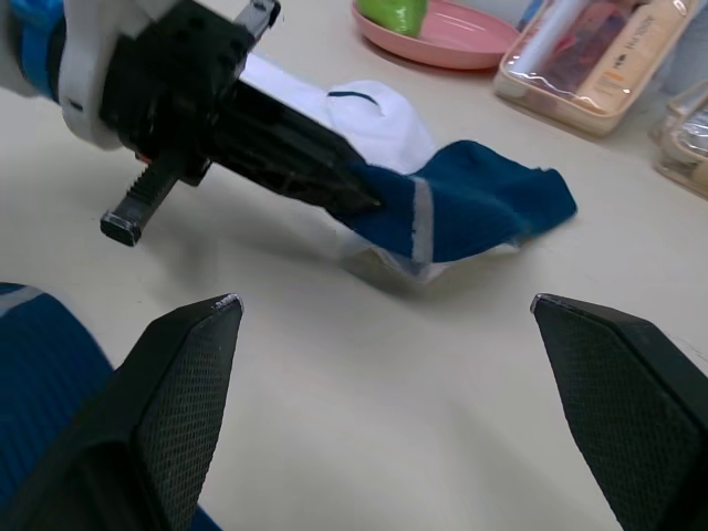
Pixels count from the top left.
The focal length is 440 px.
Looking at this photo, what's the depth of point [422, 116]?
0.348 meters
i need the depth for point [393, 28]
0.421 meters
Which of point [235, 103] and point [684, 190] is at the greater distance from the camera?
point [684, 190]
